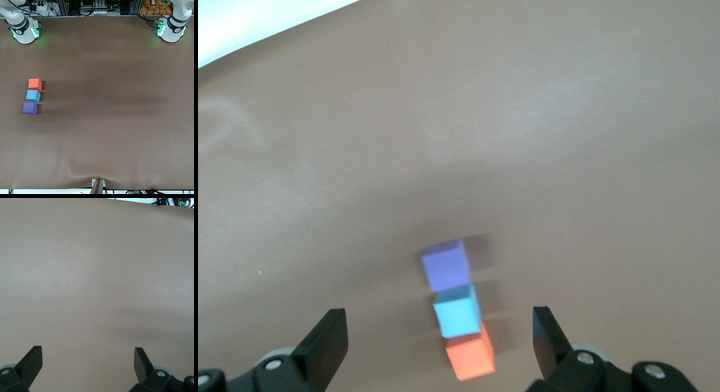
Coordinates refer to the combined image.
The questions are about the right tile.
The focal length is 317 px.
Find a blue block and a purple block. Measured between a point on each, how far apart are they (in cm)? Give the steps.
Blue block: pixel (457, 310), depth ≈ 31.4 cm
Purple block: pixel (444, 265), depth ≈ 49.6 cm
Gap across the image ≈ 2.3 cm
Depth gap = 49.6 − 31.4 = 18.2 cm
Total distance = √(gap across the image² + depth gap²) = √(2.3² + 18.2²) = 18.3 cm
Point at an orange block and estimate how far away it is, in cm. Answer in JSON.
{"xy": [471, 358], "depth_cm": 51.4}
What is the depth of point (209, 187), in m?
0.565
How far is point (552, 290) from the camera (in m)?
0.551
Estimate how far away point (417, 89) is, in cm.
51.2
